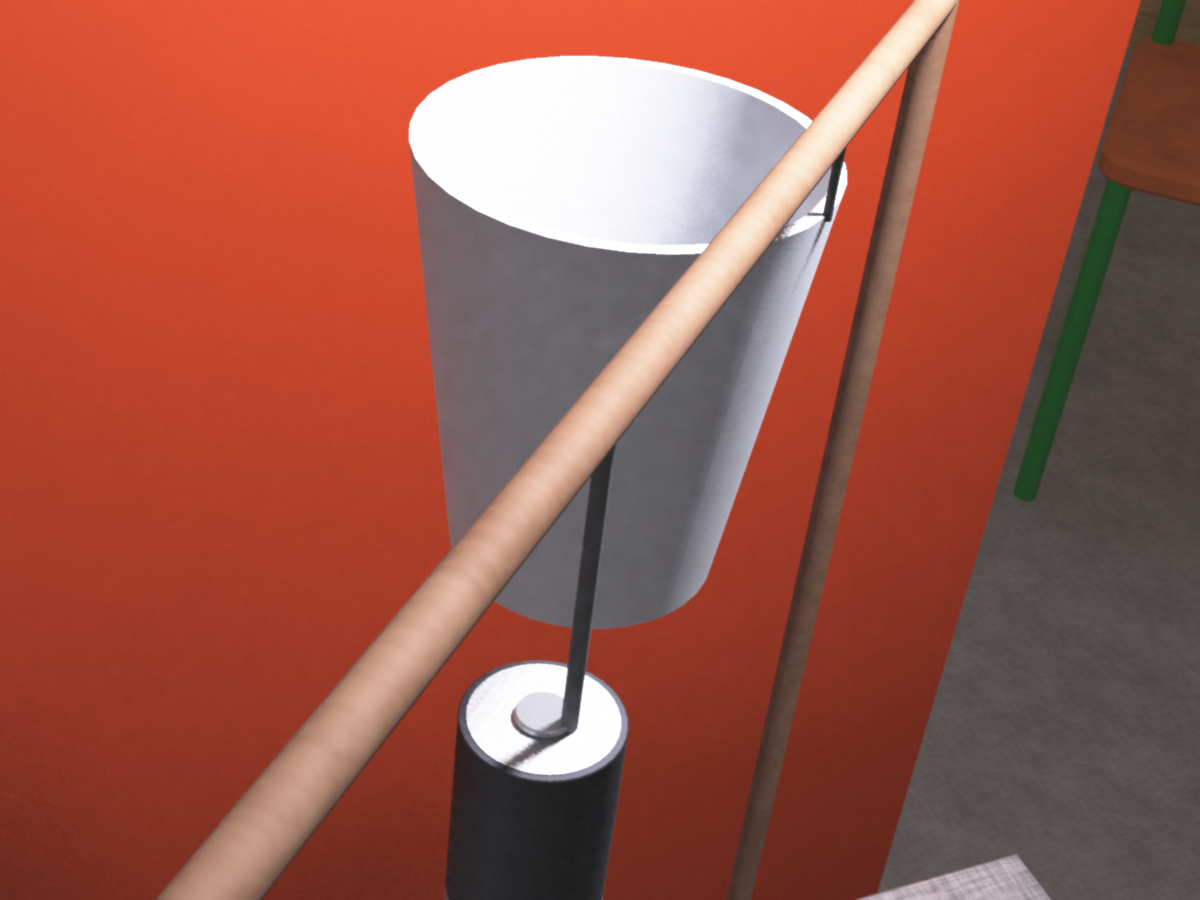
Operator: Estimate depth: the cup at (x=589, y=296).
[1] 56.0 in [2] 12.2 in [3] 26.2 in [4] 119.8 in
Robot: 2
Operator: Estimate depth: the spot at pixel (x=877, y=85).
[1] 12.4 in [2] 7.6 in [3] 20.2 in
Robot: 1
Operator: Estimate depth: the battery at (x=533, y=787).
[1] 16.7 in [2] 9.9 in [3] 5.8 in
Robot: 2
